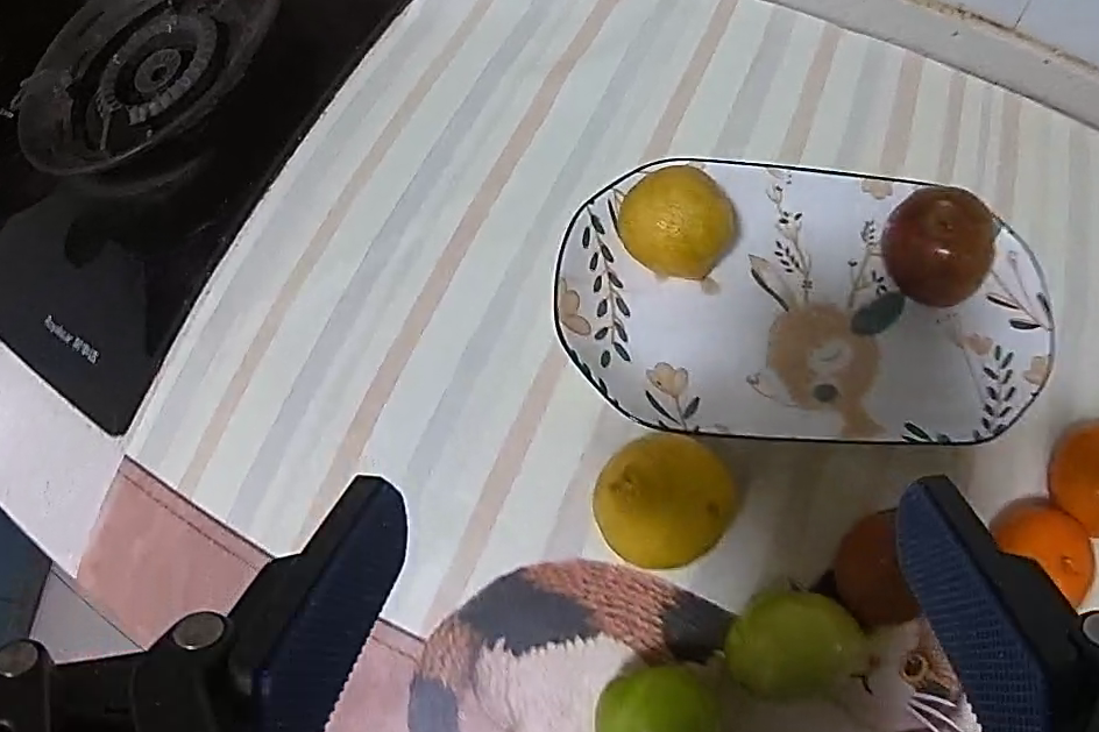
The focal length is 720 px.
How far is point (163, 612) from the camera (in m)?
0.30
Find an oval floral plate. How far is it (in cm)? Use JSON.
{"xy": [801, 342], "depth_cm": 37.5}
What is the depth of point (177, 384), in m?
0.36
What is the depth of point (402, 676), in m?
0.30
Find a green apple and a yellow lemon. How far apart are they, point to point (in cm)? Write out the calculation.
Green apple: pixel (658, 716), depth ≈ 25.7 cm
Yellow lemon: pixel (665, 500), depth ≈ 28.5 cm
Gap across the image ≈ 8.9 cm
Depth gap = 28.5 - 25.7 = 2.8 cm
Straight-line distance = √(gap across the image² + depth gap²) = √(8.9² + 2.8²) = 9.3 cm
